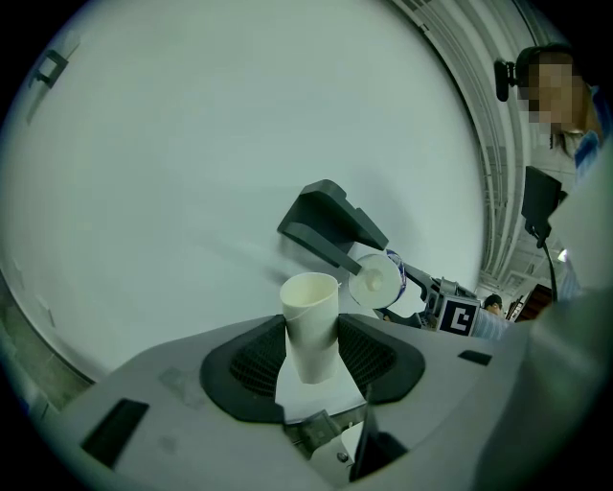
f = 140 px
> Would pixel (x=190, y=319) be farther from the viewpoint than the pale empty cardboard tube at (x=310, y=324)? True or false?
true
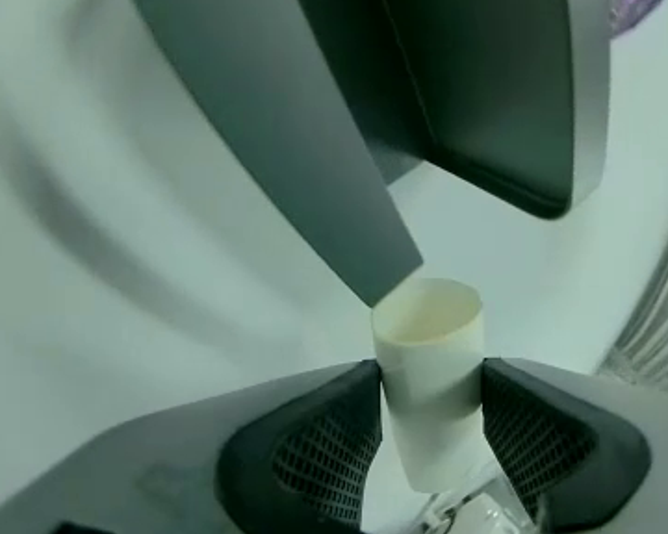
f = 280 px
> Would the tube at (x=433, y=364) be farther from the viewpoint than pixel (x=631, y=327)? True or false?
false
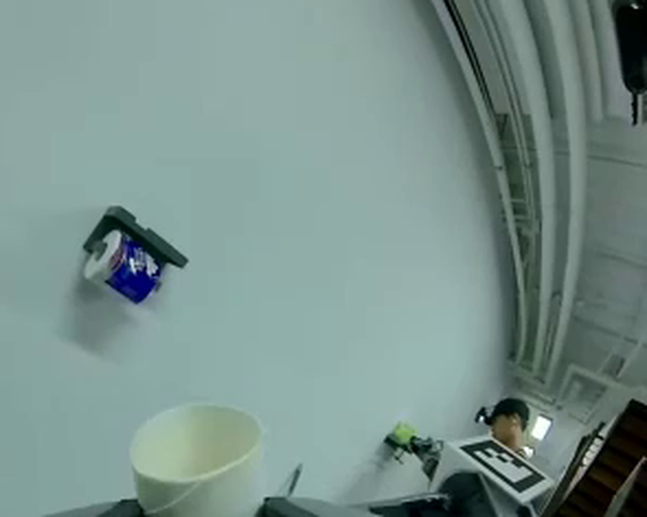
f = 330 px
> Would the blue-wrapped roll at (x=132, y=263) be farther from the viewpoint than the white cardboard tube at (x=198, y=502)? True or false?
true
